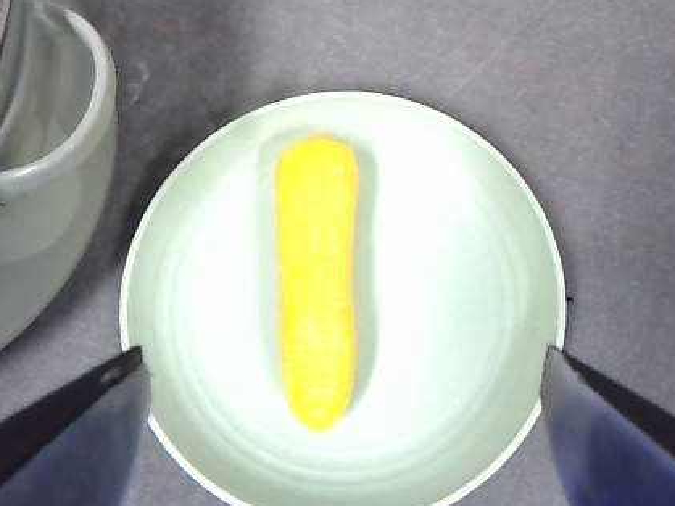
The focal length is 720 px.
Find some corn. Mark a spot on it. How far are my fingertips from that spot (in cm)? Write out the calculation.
Where the fingertips would meet: pixel (345, 365), depth ≈ 13.4 cm
Corn: pixel (318, 170), depth ≈ 33.0 cm
Forward = object depth − fingertip depth = 33.0 − 13.4 = 19.6 cm
Right of the fingertips ≈ -1.3 cm
Down from the fingertips ≈ -5.1 cm
Total distance = √(forward² + right² + down²) = √(19.6² + (-1.3)² + (-5.1)²) = 20.3 cm
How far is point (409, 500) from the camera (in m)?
0.310
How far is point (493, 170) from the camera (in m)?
0.346
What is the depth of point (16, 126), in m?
0.257
